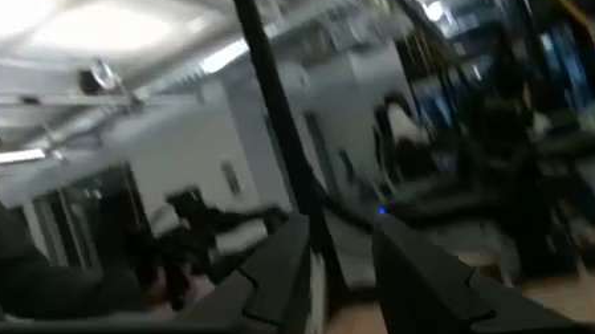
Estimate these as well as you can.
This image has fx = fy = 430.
Q: Check which of point (538, 286) and point (53, 155) is farther from the camera.
A: point (53, 155)
Q: In terms of distance to the camera, which is greater: point (392, 36) or point (528, 123)?
A: point (392, 36)
Q: the camera and point (97, 86) less than 200 cm apart?
A: No
Q: What's the range from the camera to point (105, 146)? In centimeters, please. Number only.
A: 530
Q: Estimate the camera's range to point (369, 96). In centimeters, please. Number only.
A: 523
Q: Determine the distance from point (369, 96) to point (538, 286). In centimeters, please. Number only.
A: 473
